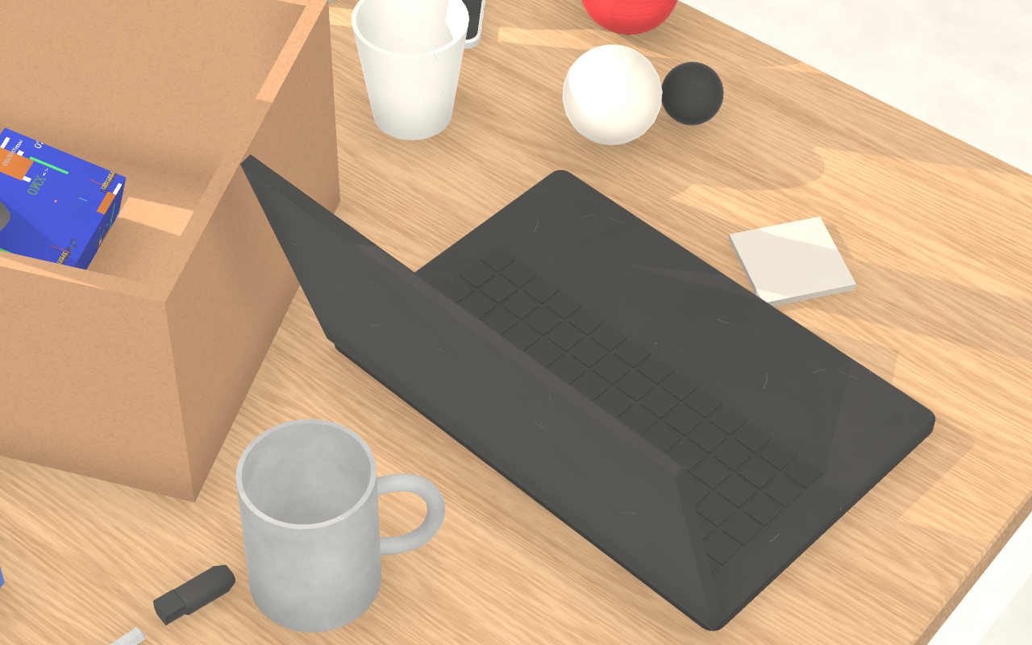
Prompt: From the camera, how far is the laptop at (636, 354)? No need to be exact.
Response: Around 132 centimeters.

Prompt: Looking at this photo, would you say the plug at (194, 593) is nearer to the camera than the ball at (612, 94)? Yes or no?
Response: yes

Prompt: camera to the spot at pixel (534, 338) distance pls
No need to be exact.
Response: It's roughly 133 centimeters from the lens.

Prompt: So how far away from us is the spot at pixel (168, 475) in this picture? No need to be exact.
Response: I'd estimate 124 centimeters.

Prompt: Tell me if the spot at pixel (76, 365) is nearer to the camera than 300 centimeters. Yes or no?
Response: yes

Prompt: how far the laptop at (636, 354) from the plug at (194, 593)
No need to be exact.
Response: Approximately 31 centimeters.

Prompt: Work out how far the spot at pixel (211, 116) is from the ball at (612, 94). No need to be exact.
Response: I get 26 centimeters.

Prompt: For my depth test, please say which of the spot at pixel (211, 116) and the spot at pixel (601, 422) is the farther object.
Response: Farther: the spot at pixel (211, 116)

